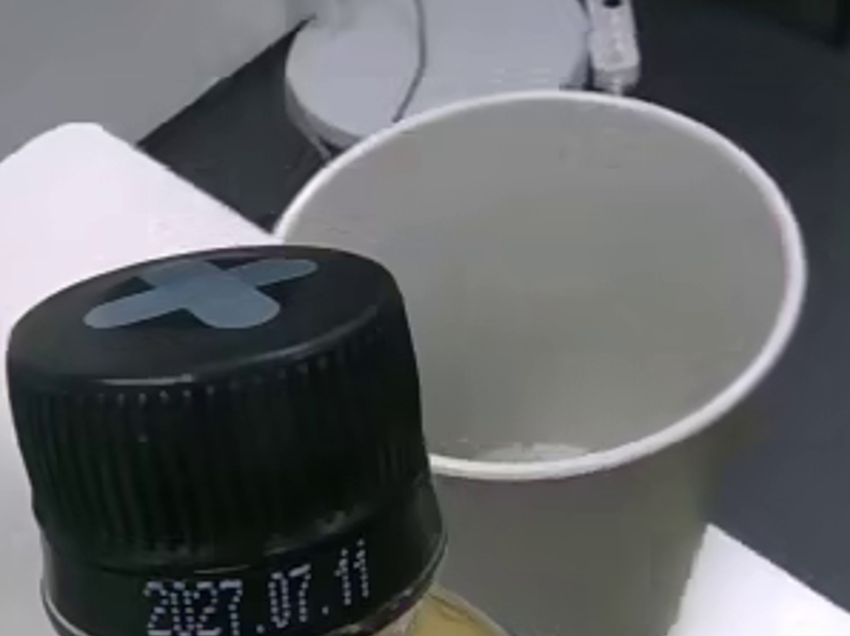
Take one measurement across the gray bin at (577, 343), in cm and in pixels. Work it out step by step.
Real size ~ 22.2 cm
Opposite edges: (474, 101), (697, 554)
Apparent size = sqrt((697 - 474)**2 + (554 - 101)**2) = 505 px
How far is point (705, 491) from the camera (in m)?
0.439
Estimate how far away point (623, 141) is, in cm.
48.8
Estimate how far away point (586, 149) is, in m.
0.502
